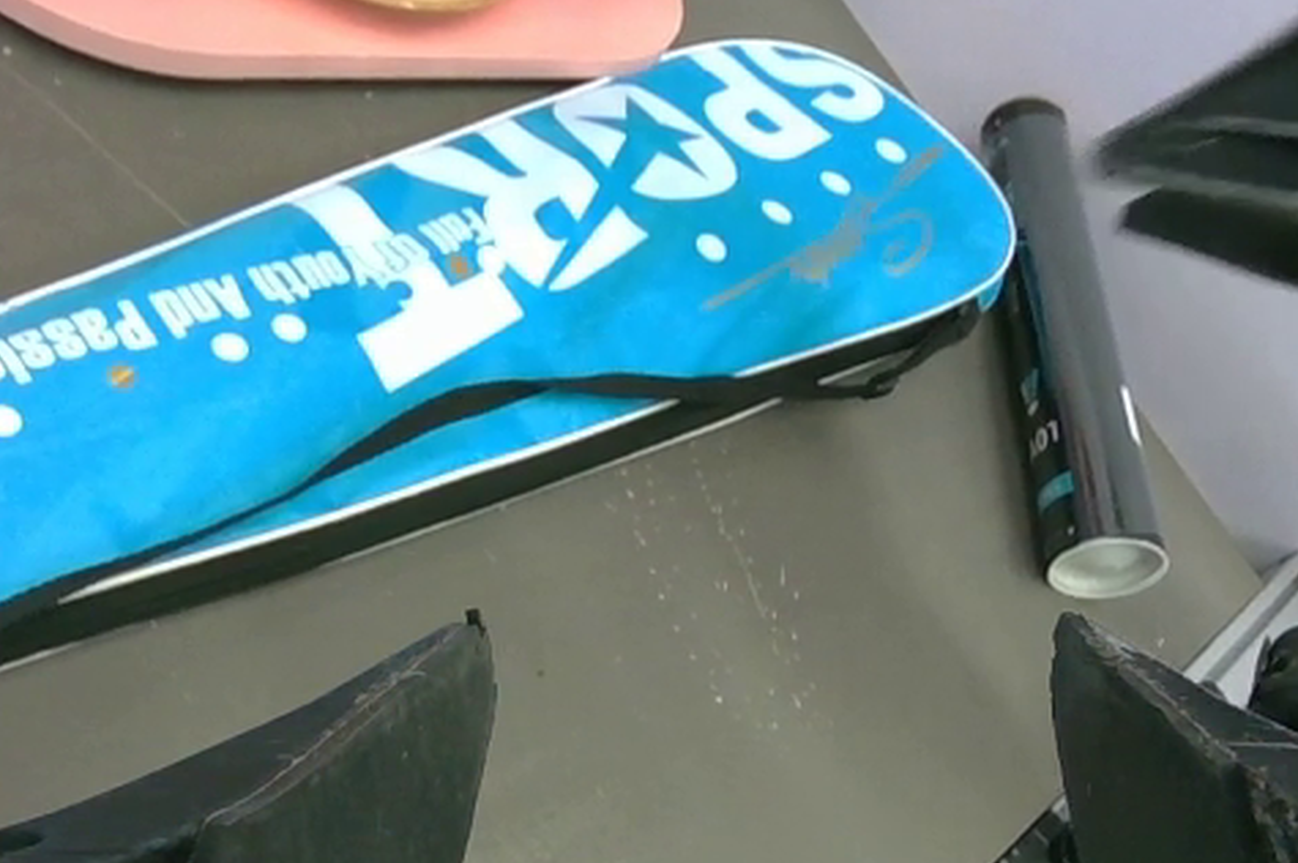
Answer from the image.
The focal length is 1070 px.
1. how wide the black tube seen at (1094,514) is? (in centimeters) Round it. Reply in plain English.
Around 6 centimetres across.
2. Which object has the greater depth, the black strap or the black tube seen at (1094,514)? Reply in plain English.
The black tube is the farther one.
